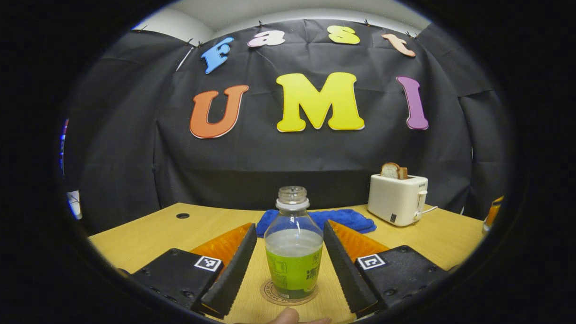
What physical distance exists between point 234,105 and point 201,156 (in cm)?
28.2

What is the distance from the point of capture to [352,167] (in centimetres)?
50.6

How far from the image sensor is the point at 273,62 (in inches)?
21.98

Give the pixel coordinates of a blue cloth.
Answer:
[317, 219]

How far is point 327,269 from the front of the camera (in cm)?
19.4

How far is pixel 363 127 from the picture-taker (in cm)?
50.9

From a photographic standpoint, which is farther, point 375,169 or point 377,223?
point 375,169

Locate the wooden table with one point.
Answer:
[142,237]

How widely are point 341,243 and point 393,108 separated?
2.142 feet

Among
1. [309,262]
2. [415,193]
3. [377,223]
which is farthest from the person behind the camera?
[377,223]

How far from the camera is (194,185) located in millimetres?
568

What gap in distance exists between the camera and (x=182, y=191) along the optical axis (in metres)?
0.58

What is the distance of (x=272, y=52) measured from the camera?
22.09 inches

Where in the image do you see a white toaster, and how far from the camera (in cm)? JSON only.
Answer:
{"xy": [396, 199], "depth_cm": 33.2}

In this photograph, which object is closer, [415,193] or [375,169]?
[415,193]

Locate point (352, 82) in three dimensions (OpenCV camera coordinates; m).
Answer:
(0.271, -0.381, 0.512)

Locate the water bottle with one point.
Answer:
(293, 253)

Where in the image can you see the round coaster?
[269,293]

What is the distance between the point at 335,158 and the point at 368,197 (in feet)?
0.77

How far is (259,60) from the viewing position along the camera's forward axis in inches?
22.57

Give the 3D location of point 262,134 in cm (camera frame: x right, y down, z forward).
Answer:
(-9.4, -11.6, 54.5)

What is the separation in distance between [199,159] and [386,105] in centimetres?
83.3
